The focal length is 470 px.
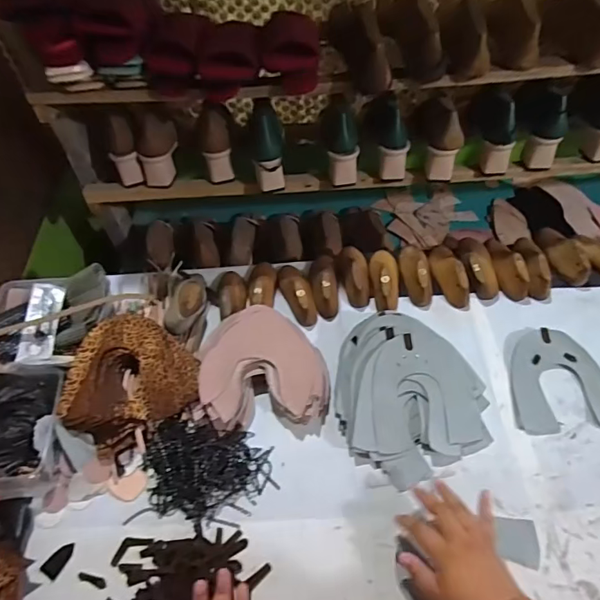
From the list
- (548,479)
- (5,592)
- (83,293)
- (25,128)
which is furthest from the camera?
(25,128)

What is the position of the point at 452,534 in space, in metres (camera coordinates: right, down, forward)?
(0.169, 0.261, 0.524)

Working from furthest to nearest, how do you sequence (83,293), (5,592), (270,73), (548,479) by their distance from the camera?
(83,293)
(270,73)
(548,479)
(5,592)

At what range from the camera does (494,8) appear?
2.391ft

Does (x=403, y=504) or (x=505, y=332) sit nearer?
(x=403, y=504)

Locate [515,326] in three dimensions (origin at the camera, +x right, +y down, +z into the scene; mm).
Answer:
(363, 44, 792)

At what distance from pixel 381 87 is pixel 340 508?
24.02 inches

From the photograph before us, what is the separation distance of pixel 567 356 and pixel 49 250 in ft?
3.720

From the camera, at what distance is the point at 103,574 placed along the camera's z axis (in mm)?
593

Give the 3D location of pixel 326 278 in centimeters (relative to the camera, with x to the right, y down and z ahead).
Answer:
(4.6, -3.7, 81.4)

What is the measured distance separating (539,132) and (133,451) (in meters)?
0.868

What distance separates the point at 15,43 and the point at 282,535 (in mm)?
820

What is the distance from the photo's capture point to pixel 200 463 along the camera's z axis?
630 millimetres

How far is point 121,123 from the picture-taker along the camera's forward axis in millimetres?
866

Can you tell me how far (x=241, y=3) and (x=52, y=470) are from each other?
3.059 feet

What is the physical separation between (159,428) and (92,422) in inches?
3.57

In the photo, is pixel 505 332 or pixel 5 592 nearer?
pixel 5 592

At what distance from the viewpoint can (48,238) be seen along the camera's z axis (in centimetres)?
115.7

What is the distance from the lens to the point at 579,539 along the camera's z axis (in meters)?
0.585

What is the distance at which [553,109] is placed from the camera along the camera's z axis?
0.818 metres

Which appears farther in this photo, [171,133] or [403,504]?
[171,133]

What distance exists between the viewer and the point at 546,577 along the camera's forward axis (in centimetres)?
56.0

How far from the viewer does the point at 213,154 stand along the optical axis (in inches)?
34.38
